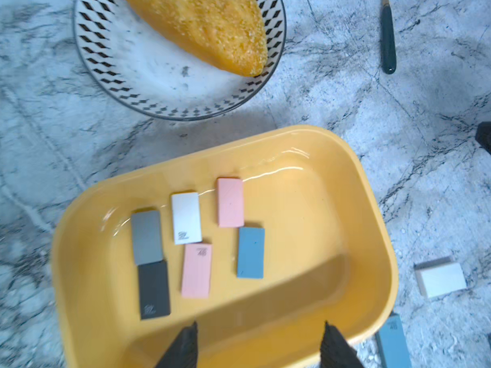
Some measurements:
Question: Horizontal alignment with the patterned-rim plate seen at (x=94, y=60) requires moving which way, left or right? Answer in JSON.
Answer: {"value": "left"}

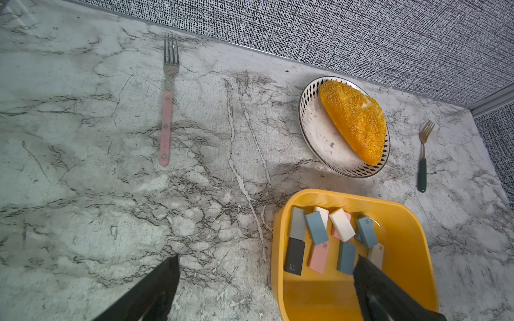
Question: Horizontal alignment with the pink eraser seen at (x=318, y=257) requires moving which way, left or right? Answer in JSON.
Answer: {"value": "right"}

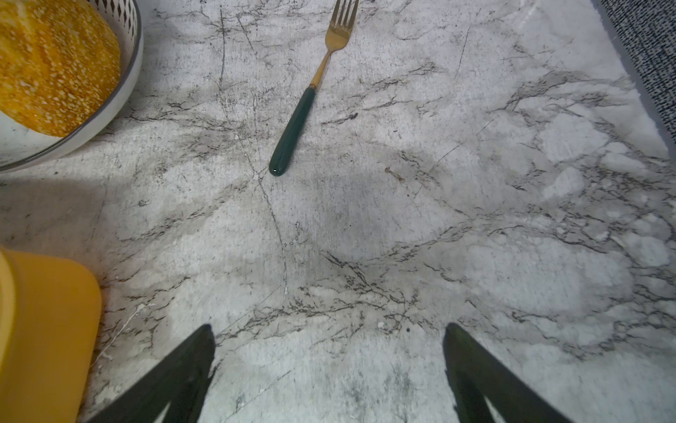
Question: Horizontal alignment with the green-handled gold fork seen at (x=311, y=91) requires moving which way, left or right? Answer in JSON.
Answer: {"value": "left"}

